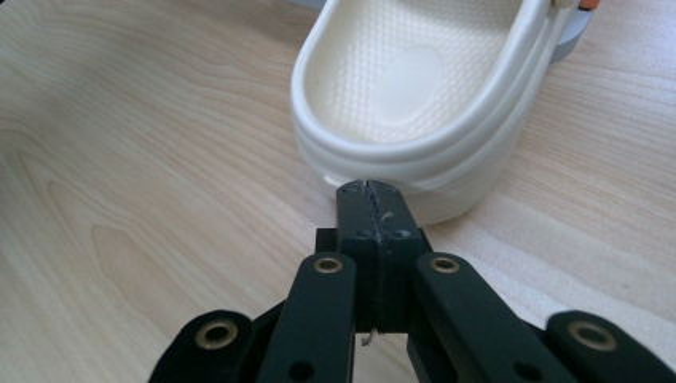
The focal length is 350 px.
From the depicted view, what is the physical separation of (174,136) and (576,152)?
21.8 cm

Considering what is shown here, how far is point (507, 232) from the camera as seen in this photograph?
0.145m

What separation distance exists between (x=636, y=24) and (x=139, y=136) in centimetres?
28.6

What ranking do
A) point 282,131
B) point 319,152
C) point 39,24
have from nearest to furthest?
point 319,152
point 282,131
point 39,24

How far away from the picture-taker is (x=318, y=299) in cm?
6.2

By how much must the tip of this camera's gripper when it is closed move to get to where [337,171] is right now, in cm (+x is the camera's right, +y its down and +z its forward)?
(-0.9, -1.4, 1.3)

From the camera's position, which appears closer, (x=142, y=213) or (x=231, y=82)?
(x=142, y=213)

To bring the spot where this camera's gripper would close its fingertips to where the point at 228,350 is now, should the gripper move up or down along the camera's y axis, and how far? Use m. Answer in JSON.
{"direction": "down", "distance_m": 0.018}

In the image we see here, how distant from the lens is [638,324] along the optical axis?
0.122m

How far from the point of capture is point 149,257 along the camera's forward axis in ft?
0.602

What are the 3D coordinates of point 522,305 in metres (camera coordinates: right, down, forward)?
(0.071, 0.044, 0.133)

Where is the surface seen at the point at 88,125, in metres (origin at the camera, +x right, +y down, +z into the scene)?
(-0.174, -0.046, 0.241)

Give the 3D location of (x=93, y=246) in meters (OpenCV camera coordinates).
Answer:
(-0.139, 0.032, 0.196)

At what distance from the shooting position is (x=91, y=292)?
18.3 cm

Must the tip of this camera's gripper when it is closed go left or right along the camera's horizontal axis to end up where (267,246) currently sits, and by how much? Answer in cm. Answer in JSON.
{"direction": "left", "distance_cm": 4.3}

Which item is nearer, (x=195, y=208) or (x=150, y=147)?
(x=195, y=208)

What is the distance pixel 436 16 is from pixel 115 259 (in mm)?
209

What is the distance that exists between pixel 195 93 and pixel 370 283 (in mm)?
199

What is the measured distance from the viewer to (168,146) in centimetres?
21.4

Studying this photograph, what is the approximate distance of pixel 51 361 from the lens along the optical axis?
172 millimetres

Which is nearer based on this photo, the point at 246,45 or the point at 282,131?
the point at 282,131

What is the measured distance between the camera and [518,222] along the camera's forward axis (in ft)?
0.478

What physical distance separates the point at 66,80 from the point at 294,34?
0.190 meters

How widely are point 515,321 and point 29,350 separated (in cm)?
23.2

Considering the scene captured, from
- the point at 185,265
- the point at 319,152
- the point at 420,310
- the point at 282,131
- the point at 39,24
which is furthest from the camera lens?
the point at 39,24

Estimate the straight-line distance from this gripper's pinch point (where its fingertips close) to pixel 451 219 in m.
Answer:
0.058

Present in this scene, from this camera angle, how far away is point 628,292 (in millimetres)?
126
